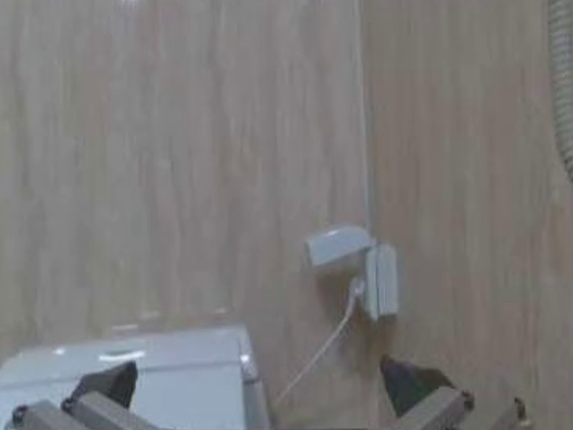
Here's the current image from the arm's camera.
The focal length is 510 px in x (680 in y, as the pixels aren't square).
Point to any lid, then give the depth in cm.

(190, 386), 64.5 centimeters

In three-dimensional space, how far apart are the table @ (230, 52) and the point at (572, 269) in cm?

Not in frame

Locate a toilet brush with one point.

Toilet brush not found

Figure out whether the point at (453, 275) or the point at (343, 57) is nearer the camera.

The point at (453, 275)

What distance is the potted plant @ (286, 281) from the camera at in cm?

Not in frame

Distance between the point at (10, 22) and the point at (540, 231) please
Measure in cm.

Roughly 96.6 centimeters

